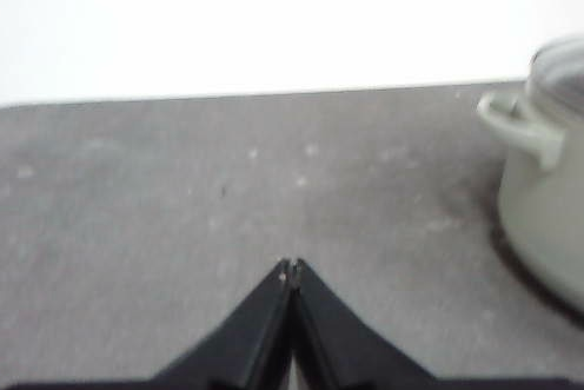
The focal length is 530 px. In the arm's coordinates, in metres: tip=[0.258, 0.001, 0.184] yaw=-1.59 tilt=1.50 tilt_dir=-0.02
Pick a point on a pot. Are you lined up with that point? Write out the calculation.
Pot: pixel (579, 189)
Spot straight below the gripper: below the image
Error right in the image ~ 0.168 m
Error up in the image ~ 0.172 m
Image right, in the arm's axes = (cos(yaw), sin(yaw)) = (cos(-1.59), sin(-1.59)) = (-0.019, -1.000)
Image up, in the arm's axes = (-sin(yaw), cos(yaw)) = (1.000, -0.019)
Move = error right * image right + error up * image up = 0.168 * (-0.019, -1.000) + 0.172 * (1.000, -0.019) = (0.169, -0.171) m
Target = tip + move = (0.258, 0.001) + (0.169, -0.171) = (0.427, -0.170) m
Distance to move = sqrt(0.169**2 + (-0.171)**2) = 0.240 m
Lined up (within 0.02 m)? 0.240 >= 0.02, so no
